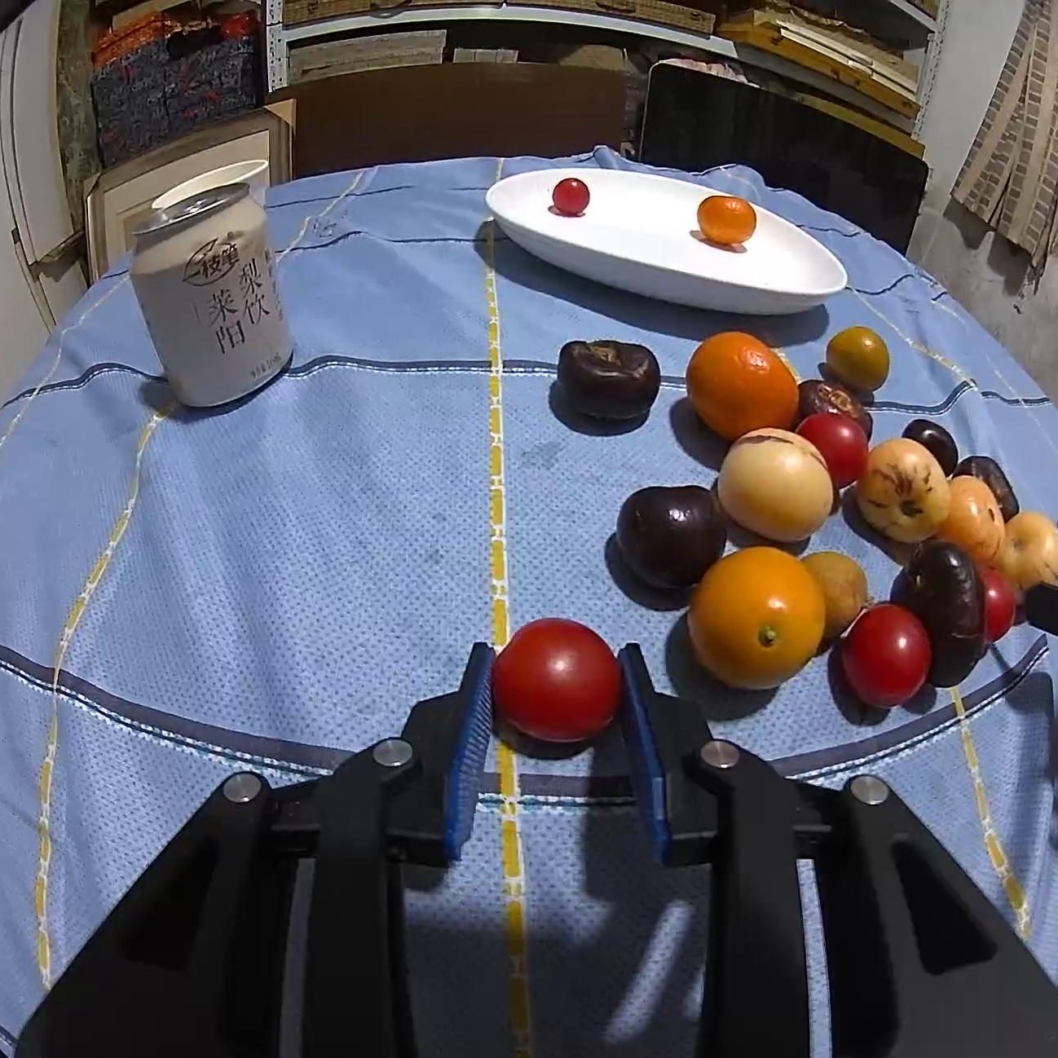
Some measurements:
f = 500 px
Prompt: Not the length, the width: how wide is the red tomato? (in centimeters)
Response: 2.9 cm.

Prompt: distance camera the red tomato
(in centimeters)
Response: 10.4 cm.

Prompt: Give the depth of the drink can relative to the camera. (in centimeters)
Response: 14.2 cm.

